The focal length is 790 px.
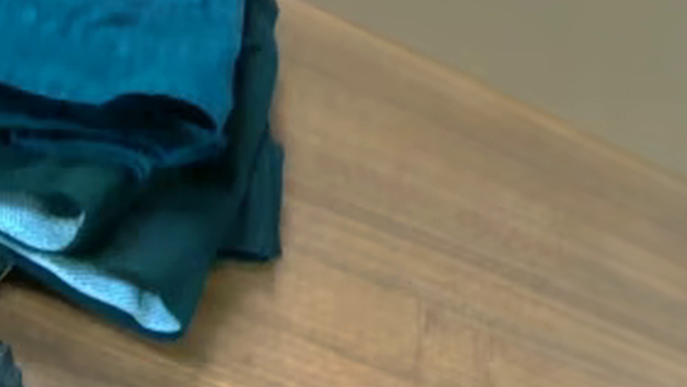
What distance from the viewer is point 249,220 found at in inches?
13.75

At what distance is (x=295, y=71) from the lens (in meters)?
0.528

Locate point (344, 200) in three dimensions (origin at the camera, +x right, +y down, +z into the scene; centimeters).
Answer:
(0.2, 0.3, 44.4)

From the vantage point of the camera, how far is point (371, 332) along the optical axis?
37.5cm

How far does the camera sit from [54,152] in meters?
0.283

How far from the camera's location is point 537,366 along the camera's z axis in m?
0.405

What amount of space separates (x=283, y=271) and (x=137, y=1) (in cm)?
13.9

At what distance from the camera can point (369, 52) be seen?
1.960 ft

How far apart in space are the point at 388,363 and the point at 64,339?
0.137 metres

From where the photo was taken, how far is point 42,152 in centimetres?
28.1

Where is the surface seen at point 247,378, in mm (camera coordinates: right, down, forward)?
(-37, 72, 326)

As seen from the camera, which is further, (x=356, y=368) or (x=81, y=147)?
(x=356, y=368)

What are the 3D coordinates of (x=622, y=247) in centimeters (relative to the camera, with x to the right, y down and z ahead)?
(19.2, 3.7, 53.5)

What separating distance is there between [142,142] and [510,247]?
255mm

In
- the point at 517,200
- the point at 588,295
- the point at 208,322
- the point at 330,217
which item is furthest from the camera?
the point at 517,200

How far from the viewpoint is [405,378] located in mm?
362

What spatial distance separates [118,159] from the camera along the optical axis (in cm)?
29.2

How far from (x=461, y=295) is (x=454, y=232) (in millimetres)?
51

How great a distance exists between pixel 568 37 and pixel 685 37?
0.296 ft

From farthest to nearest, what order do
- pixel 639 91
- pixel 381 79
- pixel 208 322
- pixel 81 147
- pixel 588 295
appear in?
pixel 639 91, pixel 381 79, pixel 588 295, pixel 208 322, pixel 81 147

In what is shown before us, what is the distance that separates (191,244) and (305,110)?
21.7cm

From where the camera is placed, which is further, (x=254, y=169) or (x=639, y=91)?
(x=639, y=91)
